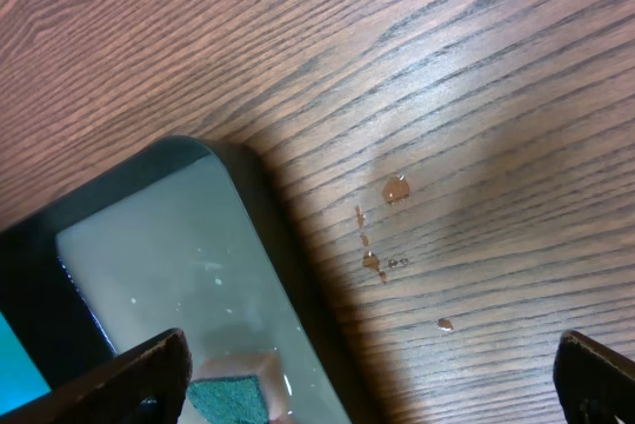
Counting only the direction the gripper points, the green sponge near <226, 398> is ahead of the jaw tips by 0.082 meters.
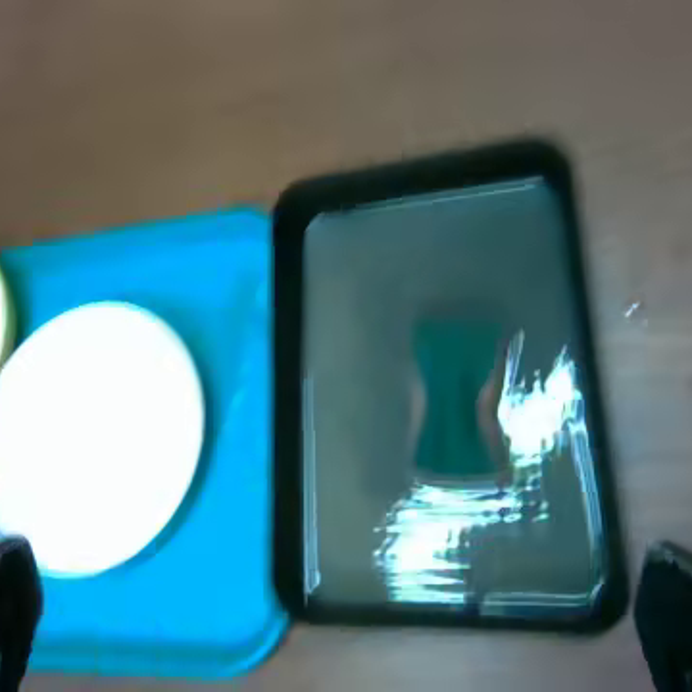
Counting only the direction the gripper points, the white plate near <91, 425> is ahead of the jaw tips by 0.313 meters.
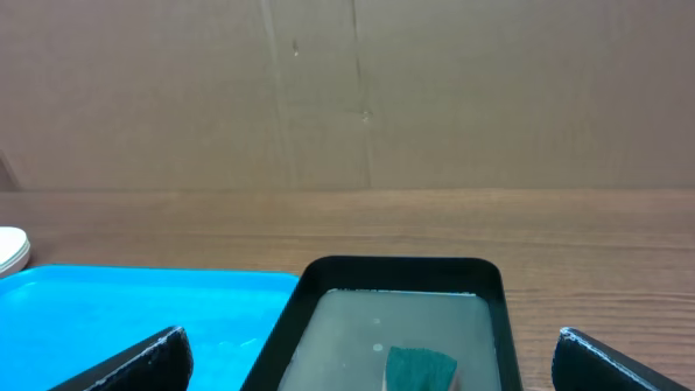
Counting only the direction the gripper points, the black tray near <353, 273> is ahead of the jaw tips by 0.261 meters.
